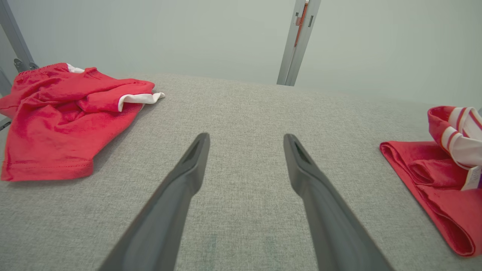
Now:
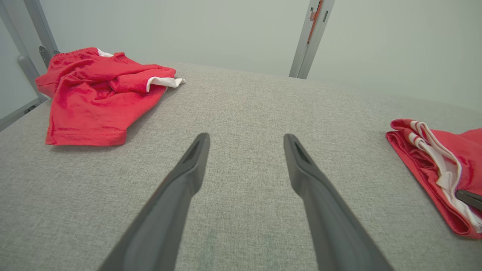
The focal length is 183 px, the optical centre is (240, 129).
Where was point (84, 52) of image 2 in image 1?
[51, 69]
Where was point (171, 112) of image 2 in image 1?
[147, 133]
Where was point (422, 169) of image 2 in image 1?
[418, 184]
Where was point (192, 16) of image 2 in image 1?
[175, 23]
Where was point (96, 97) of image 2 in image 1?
[61, 121]
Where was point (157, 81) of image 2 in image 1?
[130, 99]
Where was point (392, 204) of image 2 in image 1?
[389, 227]
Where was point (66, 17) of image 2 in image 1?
[42, 28]
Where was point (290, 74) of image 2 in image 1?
[278, 81]
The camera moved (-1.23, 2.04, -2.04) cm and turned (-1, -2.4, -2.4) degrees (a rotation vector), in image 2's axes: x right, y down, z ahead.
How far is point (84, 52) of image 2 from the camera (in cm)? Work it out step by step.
Same point in image 1: (51, 69)
Lens distortion: too large to triangulate
Depth ≈ 30.4 cm
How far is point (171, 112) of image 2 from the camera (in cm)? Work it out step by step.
Same point in image 1: (147, 133)
Lens distortion: small
With the camera's turn undone = (147, 133) rotated by (1, 2.4, 2.4) degrees = (156, 126)
Shift in x = 156 − 171 = -15 px
Pixels from centre = 156 − 240 = -84 px
Depth = (focal length × move right − pixels from centre × move ahead) / shift = (183 × (-1.23) − (-84) × (-2.04)) / (-15) = (-225.09 − 171.36) / (-15) = -396.45 / (-15) = 26.4 cm
